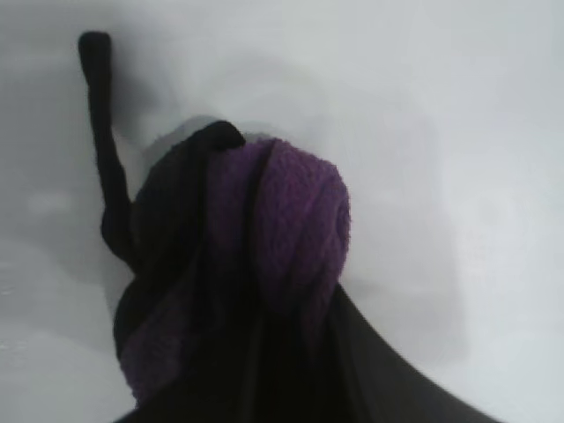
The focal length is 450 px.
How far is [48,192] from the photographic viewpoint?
12.1cm

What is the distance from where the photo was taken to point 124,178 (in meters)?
0.122

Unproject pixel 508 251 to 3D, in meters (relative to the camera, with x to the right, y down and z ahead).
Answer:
(0.063, 0.014, 0.128)

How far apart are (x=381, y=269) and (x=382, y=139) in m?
0.036

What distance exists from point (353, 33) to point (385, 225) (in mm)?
52

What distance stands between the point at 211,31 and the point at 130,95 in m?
0.027

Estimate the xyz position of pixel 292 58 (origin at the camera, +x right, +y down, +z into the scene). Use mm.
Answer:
(2, -38, 119)

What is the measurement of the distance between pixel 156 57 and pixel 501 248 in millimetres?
107

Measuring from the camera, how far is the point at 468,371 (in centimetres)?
13.1

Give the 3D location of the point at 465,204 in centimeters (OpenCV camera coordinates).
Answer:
(5.0, 0.1, 12.6)

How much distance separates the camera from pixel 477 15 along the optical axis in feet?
0.398

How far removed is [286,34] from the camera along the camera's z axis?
119 mm

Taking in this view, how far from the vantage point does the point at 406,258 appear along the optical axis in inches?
4.94

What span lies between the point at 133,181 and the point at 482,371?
112mm

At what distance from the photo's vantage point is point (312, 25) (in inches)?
4.72

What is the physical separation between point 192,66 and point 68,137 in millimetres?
37

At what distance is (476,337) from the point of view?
130mm

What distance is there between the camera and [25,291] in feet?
0.404
